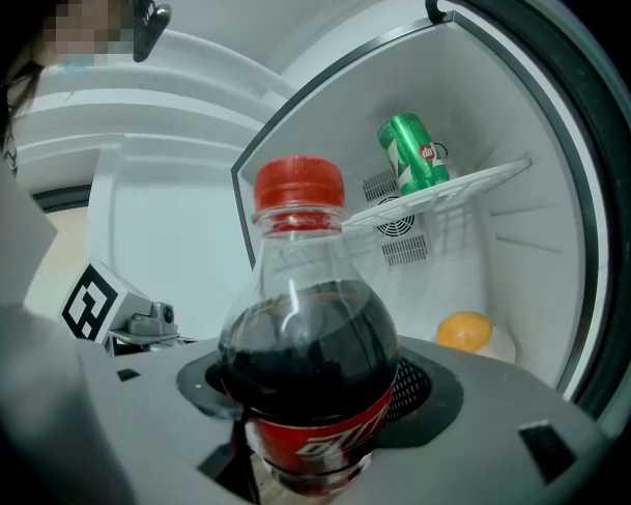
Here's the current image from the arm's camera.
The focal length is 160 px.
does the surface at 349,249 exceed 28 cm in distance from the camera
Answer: Yes.
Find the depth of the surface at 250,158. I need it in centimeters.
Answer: 22.7
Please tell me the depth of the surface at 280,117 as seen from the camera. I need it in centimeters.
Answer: 17.2
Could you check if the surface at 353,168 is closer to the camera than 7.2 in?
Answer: No.
